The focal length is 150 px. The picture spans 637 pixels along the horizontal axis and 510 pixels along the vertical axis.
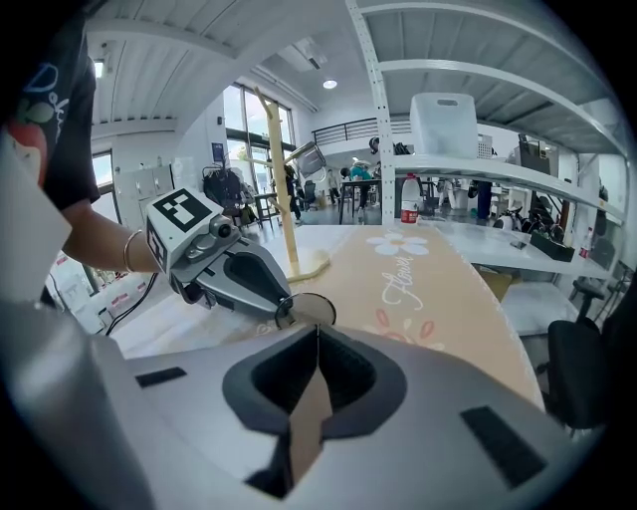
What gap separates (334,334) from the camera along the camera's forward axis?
89mm

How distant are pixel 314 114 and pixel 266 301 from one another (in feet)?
24.075

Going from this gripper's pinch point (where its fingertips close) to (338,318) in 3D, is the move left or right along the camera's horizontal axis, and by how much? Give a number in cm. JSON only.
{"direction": "right", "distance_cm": 3.5}

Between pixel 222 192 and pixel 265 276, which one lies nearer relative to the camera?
pixel 265 276

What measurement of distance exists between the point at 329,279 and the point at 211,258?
0.625ft

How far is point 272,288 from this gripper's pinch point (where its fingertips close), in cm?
8.6

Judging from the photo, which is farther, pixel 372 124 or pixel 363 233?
pixel 372 124

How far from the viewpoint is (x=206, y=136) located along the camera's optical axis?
2.221 metres

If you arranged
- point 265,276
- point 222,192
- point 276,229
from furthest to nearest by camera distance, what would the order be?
point 276,229 → point 222,192 → point 265,276

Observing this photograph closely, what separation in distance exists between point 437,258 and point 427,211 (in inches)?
137.58

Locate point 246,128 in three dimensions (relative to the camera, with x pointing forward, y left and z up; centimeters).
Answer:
(314.2, 189.8, 330.2)

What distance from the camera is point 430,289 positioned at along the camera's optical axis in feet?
0.649

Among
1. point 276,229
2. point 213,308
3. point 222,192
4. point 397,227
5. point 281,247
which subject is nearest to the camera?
point 213,308

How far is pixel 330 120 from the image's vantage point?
4.776m

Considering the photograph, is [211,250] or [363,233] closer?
[211,250]

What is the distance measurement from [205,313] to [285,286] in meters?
0.165

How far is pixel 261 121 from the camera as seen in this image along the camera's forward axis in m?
3.476

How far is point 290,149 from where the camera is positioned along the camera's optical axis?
4.655 meters

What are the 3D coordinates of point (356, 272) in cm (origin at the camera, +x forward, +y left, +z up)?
(27.9, -7.6, -3.9)

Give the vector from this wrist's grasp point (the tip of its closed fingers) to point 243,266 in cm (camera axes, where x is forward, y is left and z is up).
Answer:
(8.0, 9.0, 3.4)

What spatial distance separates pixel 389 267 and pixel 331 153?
6.480 m

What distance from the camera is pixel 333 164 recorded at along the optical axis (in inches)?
218.69

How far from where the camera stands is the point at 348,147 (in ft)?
16.603

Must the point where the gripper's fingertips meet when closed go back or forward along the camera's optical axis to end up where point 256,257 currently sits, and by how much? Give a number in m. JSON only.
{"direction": "forward", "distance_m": 0.081}

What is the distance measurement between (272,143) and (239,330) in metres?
0.320

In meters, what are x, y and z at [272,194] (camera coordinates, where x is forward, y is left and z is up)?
(3.414, 1.081, 1.378)

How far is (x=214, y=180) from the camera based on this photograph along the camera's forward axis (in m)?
2.295
